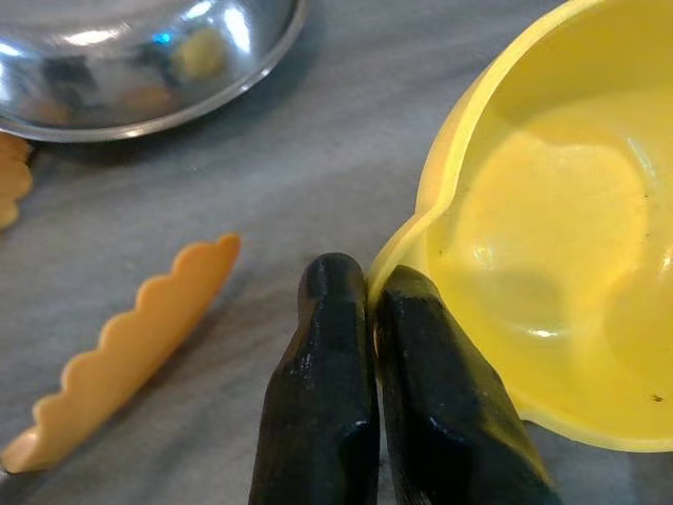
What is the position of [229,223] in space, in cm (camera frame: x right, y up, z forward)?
(-4.4, 1.1, 17.0)

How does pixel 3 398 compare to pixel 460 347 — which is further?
pixel 3 398

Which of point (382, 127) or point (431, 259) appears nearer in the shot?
point (431, 259)

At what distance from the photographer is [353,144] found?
0.185 metres

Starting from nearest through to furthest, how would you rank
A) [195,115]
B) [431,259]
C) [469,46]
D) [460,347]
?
[460,347], [431,259], [195,115], [469,46]

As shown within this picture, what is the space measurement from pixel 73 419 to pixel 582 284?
16.7 cm

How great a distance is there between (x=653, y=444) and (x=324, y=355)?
0.107m

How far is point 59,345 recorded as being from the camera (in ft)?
0.483

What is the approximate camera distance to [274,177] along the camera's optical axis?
0.179 metres

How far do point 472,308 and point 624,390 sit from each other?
0.052m

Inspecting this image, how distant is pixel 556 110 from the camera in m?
0.137

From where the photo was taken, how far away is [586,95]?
0.440 ft

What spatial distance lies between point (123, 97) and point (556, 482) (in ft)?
0.624

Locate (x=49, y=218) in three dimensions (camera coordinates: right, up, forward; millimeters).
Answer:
(-118, 13, 171)

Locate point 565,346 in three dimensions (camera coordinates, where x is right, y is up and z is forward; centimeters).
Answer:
(7.6, -3.2, 14.4)

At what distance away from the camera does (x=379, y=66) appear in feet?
0.672

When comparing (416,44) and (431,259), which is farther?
(416,44)

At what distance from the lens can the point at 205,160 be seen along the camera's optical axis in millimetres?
184

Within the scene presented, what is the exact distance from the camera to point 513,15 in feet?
0.710

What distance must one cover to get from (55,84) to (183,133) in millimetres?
51

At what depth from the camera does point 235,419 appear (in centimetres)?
13.8

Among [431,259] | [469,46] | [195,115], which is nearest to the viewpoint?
[431,259]

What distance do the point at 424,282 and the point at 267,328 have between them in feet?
0.259
